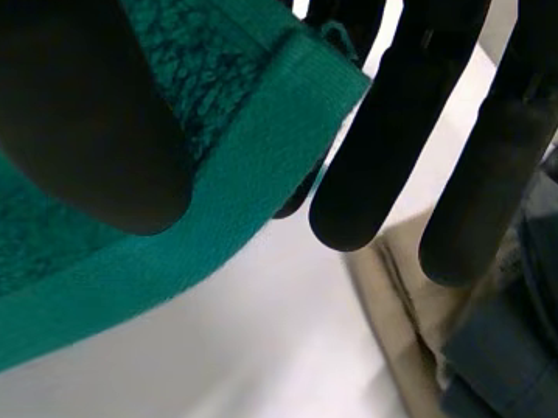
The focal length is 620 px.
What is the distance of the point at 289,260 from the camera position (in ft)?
1.012

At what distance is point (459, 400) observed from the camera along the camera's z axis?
24.3cm

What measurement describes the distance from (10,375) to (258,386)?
0.104m

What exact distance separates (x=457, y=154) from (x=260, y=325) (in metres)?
0.276

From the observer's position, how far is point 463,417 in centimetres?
24.3

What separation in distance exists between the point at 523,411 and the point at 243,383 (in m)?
0.111

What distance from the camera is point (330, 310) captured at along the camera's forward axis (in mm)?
309

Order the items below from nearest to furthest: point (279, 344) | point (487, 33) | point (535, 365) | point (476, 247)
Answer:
point (476, 247) → point (535, 365) → point (279, 344) → point (487, 33)

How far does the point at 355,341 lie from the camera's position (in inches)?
12.17

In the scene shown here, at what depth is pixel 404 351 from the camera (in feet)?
1.002

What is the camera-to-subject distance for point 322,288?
0.313m

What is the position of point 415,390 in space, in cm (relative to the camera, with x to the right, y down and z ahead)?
(6.8, 9.1, 30.1)

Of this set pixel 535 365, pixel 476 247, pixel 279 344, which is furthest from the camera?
pixel 279 344

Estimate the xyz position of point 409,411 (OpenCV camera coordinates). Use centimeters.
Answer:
(6.7, 10.3, 30.6)

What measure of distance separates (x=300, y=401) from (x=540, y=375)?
0.333 ft

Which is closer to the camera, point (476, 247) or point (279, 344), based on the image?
point (476, 247)

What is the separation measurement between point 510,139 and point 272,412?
0.175 metres

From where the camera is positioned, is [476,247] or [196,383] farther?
[196,383]

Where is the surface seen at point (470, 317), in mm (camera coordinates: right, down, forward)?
(73, 42, 232)

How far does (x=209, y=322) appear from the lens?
26.0 centimetres

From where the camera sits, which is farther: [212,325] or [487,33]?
[487,33]

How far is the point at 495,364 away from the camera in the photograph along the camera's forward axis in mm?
227

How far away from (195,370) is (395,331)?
114 mm
